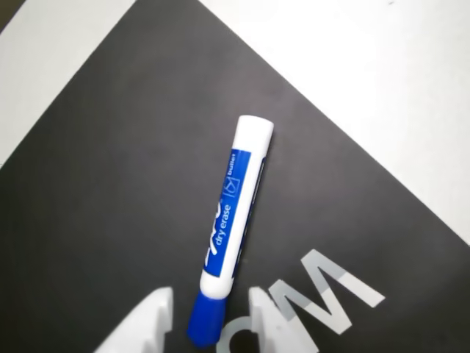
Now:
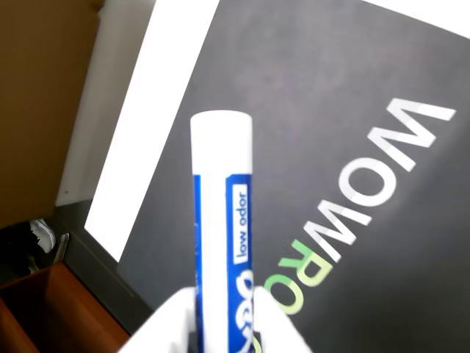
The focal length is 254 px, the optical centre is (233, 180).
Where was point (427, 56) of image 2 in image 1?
[369, 211]
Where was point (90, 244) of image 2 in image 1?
out of view
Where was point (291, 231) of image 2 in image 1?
out of view
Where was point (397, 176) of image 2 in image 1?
out of view
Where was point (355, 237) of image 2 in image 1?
out of view
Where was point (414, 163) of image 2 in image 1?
[317, 347]
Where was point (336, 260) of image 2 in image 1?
out of view
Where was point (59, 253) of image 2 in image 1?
out of view
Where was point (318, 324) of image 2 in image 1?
out of view
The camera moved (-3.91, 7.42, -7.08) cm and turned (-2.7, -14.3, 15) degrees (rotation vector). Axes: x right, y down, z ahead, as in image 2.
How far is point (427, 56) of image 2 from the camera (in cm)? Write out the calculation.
In image 1: (369, 211)
Lens distortion: small
Corrected for the turn = (369, 211) rotated by (2.7, 14.3, -15) degrees = (467, 151)
Shift in y = 151 - 56 = 95 px
Pixels from centre = 151 - 180 = -29 px
Depth = (focal length · move down - pixels from centre · move ahead) / shift = (254 · 7.42 - (-29) · (-7.08)) / 95 = (1884.68 - 205.32) / 95 = 1679.36 / 95 = 17.7 cm
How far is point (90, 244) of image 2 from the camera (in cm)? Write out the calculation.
In image 1: out of view, so can't triangulate
Depth ≈ 137.6 cm
